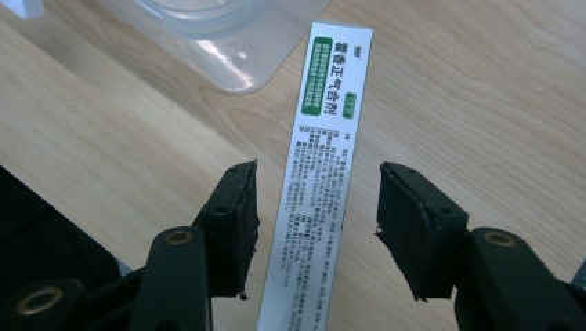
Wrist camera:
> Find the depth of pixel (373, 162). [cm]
22.0 cm
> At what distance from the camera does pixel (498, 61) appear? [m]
0.227 m
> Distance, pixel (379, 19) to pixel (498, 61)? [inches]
3.8 in
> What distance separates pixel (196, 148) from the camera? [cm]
22.2 cm
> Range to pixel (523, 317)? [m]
0.046 m
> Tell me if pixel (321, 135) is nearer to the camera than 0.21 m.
yep
